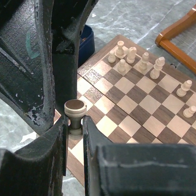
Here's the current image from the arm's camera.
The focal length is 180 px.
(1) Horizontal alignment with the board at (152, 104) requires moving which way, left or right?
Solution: right
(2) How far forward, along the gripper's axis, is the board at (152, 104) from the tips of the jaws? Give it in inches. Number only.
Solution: 4.8
